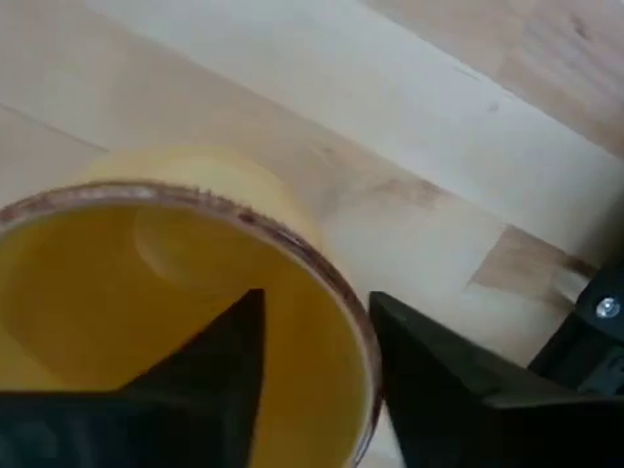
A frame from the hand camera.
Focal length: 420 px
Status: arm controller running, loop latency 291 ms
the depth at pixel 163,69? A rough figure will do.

Maybe 0.15 metres.

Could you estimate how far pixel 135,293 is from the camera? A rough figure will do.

The camera is 0.15 metres from pixel 135,293.

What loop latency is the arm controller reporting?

The reported loop latency is 291 ms.

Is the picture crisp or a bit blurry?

A bit blurry

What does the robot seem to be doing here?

Gripping a cup or bowl by its rim

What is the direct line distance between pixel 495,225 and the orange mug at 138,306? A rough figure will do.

Close to 0.16 metres.

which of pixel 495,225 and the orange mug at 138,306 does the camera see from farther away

My answer is pixel 495,225.

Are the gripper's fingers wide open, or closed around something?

The fingers look mostly closed, with one on each side of the rim.

